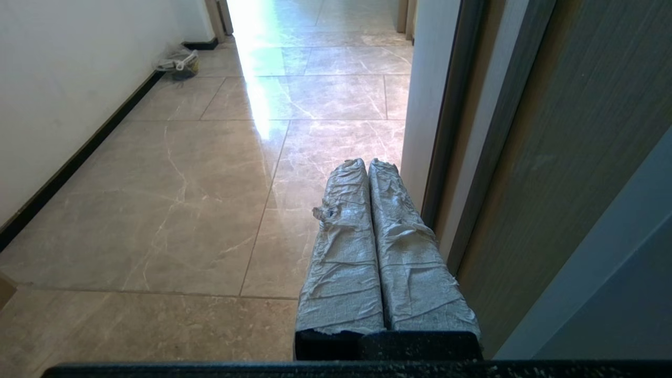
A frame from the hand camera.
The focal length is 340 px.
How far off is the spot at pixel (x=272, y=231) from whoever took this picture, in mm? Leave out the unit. 1021
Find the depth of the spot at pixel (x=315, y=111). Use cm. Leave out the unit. 149.9
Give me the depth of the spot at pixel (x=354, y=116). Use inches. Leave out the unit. 57.4
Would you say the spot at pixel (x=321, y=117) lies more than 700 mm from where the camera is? Yes
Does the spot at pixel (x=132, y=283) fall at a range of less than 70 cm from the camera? No
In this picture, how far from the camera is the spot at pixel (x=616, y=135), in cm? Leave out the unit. 18.6
